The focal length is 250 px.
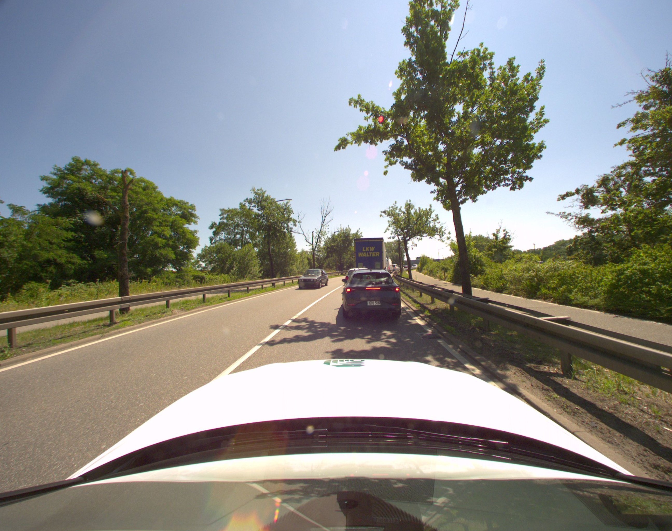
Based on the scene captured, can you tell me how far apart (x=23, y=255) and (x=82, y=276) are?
3.96 metres

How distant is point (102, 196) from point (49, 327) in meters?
3.93

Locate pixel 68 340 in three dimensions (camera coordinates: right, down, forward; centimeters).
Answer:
(-572, 159, 529)

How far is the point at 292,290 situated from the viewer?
1685 cm

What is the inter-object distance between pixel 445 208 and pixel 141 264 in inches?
1040

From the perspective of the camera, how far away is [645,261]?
5.66 meters

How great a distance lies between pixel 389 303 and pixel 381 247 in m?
15.8

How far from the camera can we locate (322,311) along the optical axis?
8.71m

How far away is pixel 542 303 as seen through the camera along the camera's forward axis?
805cm

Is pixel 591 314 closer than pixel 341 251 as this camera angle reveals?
Yes

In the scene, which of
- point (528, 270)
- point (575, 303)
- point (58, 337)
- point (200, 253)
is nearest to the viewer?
point (58, 337)

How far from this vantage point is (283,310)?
30.3ft

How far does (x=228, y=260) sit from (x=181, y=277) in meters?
13.5

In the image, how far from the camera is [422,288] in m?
9.31

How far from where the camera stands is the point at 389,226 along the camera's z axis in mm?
18180

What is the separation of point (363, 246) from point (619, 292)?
17.1 m

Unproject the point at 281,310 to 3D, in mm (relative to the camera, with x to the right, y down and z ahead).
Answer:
(-2113, 1646, 9055)

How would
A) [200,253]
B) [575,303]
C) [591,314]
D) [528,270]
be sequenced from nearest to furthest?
[591,314] < [575,303] < [528,270] < [200,253]

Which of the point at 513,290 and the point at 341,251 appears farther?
the point at 341,251

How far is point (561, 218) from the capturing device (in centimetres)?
1450

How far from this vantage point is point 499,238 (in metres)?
21.3

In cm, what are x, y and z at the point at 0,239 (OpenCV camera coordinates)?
(-1852, -133, 1367)

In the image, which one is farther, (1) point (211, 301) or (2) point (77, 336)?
(1) point (211, 301)
